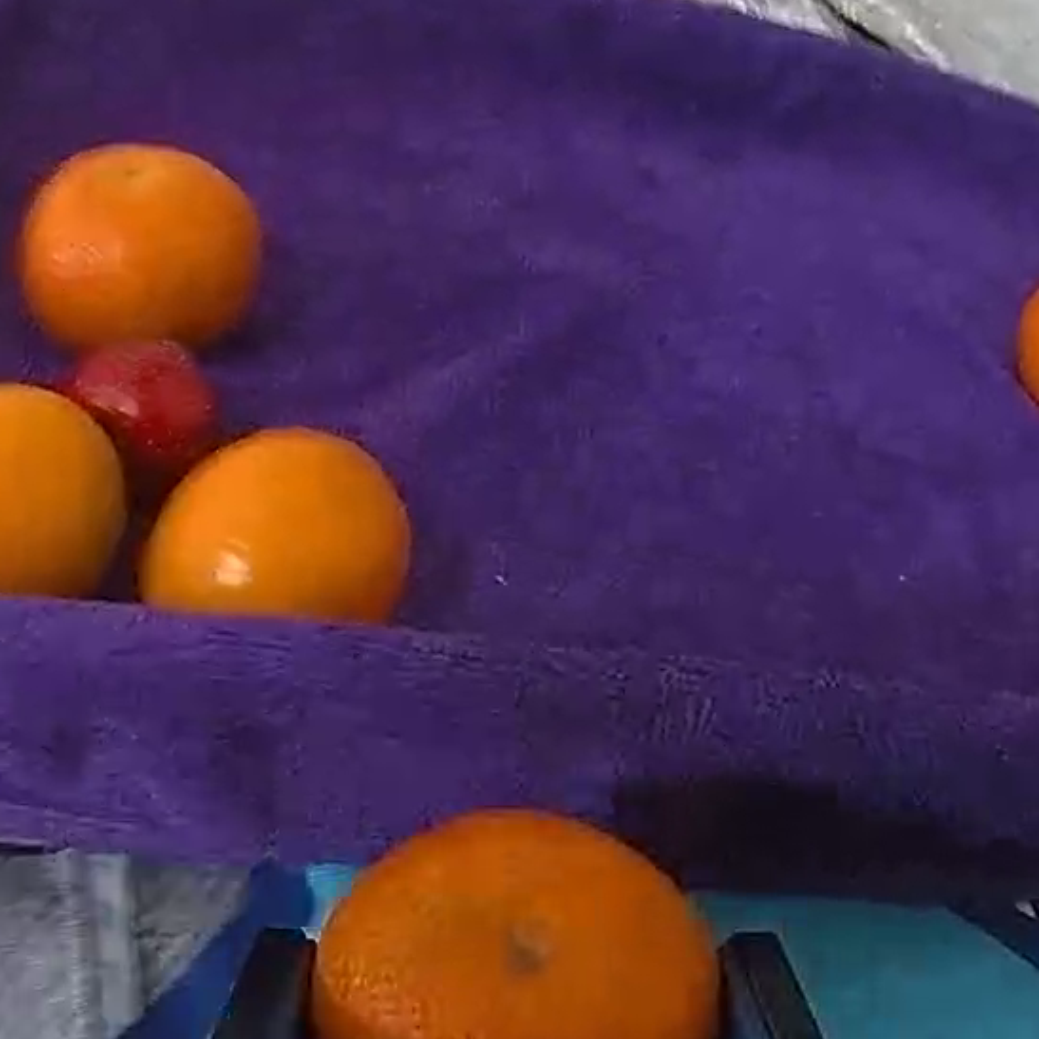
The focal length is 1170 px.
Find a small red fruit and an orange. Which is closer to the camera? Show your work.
Small red fruit: pixel (149, 396), depth ≈ 15.4 cm
Orange: pixel (508, 979), depth ≈ 10.1 cm
Depths: 10.1 < 15.4
Answer: orange
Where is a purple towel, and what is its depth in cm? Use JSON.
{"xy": [665, 293], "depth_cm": 22.1}
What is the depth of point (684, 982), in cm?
10.7
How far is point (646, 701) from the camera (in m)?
0.124
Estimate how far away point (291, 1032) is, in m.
0.101
